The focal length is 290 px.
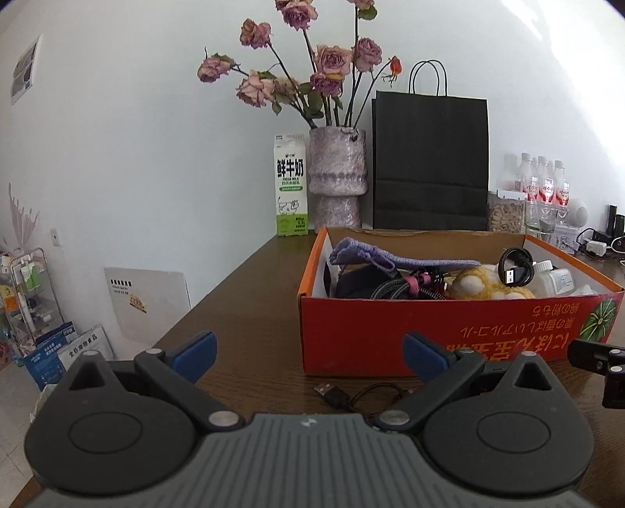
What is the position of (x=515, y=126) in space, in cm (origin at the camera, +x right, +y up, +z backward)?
(53.1, 34.9, -55.6)

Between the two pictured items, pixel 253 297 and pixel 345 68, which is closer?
pixel 253 297

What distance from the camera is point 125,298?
0.968 metres

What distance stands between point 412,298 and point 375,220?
14.43 inches

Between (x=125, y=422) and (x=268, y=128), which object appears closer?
(x=125, y=422)

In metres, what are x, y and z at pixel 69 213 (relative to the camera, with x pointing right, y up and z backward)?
(-1.016, 0.203, -0.910)

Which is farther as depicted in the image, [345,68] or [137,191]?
[137,191]

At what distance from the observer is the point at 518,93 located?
52.2 cm

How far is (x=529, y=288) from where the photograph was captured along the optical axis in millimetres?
233

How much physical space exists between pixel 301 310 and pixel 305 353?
0.121 feet

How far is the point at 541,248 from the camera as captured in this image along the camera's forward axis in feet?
1.058

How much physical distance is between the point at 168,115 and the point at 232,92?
21.9cm

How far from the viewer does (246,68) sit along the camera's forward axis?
0.638m

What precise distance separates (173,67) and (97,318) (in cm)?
109.0

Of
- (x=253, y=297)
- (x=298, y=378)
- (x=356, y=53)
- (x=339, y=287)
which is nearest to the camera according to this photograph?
(x=298, y=378)

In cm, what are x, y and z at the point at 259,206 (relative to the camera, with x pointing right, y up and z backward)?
(-13.4, 14.5, -75.7)

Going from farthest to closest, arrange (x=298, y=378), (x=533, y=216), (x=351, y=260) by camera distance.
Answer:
(x=533, y=216) → (x=351, y=260) → (x=298, y=378)

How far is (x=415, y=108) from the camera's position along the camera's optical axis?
0.527 m

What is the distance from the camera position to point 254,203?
75.7cm

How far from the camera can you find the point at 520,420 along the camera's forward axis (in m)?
0.048

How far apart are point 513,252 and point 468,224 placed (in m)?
0.348

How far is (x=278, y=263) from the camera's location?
48.9cm

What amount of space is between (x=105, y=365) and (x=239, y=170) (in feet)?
2.385
